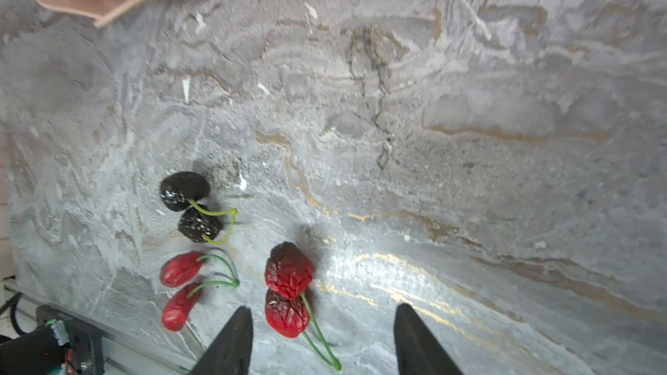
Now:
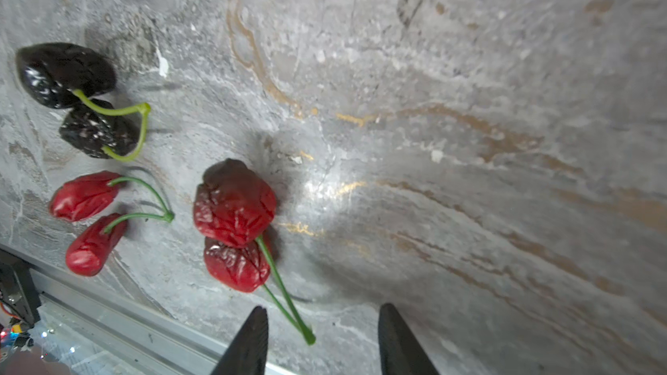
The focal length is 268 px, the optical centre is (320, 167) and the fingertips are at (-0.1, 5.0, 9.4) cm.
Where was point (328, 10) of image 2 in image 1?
[341, 159]
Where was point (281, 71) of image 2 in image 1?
[315, 189]
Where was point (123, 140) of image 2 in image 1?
[214, 230]
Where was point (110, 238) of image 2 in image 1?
[192, 301]
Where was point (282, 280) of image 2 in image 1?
[318, 326]
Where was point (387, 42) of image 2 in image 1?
[373, 176]
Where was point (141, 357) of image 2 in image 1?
out of view
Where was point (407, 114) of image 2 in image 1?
[388, 214]
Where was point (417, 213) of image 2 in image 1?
[400, 274]
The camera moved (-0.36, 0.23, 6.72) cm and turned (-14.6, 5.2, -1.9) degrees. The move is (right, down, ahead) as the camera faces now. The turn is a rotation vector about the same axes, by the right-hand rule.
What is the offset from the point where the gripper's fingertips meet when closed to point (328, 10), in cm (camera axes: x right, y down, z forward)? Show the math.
In image 1: (341, 159)
Lens distortion: small, but non-square pixels can throw off triangulation
Estimated depth ~ 8.3 cm
Right of the camera ~ 0.3 cm
Down from the camera ~ -4.6 cm
Offset = (right, down, depth) - fingertips = (0.3, -4.6, 8.3) - (-0.1, 5.0, 9.4) = (0.4, -9.6, -1.1) cm
If I closed now, would that point be between the fingertips? no
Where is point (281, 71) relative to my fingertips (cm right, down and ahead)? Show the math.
In image 1: (315, 189)
Lens distortion: small, but non-square pixels can throw off triangulation
Estimated depth ~ 9.6 cm
Right of the camera ~ -1.4 cm
Down from the camera ~ -3.2 cm
Offset = (right, down, depth) - fingertips = (-1.4, -3.2, 9.6) - (-0.1, 5.0, 9.4) = (-1.3, -8.2, 0.2) cm
If I closed now, would that point be between the fingertips? no
